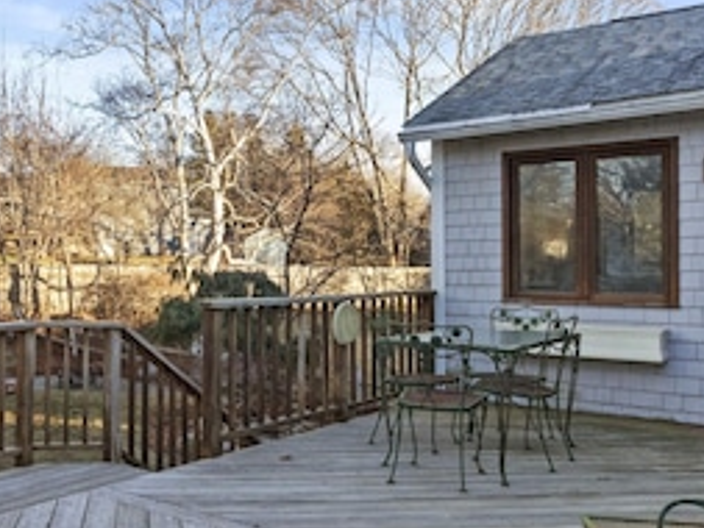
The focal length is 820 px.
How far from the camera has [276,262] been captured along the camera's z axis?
1449 centimetres

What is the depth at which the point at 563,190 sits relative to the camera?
271 inches

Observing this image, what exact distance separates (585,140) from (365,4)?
10.8 meters

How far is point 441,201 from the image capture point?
7.34 metres

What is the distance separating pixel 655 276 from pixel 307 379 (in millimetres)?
2641

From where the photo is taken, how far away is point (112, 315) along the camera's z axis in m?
11.9

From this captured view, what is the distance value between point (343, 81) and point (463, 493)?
12.9m

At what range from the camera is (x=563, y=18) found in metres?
18.2

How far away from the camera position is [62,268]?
1187 centimetres

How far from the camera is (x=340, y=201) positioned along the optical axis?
1571 cm

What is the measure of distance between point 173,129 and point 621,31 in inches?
332

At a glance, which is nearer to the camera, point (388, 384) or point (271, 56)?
point (388, 384)

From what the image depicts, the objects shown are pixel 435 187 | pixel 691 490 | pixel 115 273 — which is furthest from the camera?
pixel 115 273

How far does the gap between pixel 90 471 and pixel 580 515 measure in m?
2.58

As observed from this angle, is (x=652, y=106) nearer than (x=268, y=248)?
Yes

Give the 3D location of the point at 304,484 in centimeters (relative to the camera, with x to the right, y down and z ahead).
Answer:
(-28, 118, 448)

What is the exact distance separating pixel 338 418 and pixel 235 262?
7888 mm

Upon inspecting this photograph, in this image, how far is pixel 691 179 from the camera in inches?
250

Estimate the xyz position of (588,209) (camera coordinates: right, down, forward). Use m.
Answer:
(1.74, -0.43, 6.75)

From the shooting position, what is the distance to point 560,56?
775 centimetres

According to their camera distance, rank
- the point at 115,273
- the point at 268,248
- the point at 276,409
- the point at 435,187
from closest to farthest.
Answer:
the point at 276,409 → the point at 435,187 → the point at 115,273 → the point at 268,248

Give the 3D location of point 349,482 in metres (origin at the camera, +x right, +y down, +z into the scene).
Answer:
(-0.05, 1.18, 4.56)

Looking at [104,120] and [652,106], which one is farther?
[104,120]
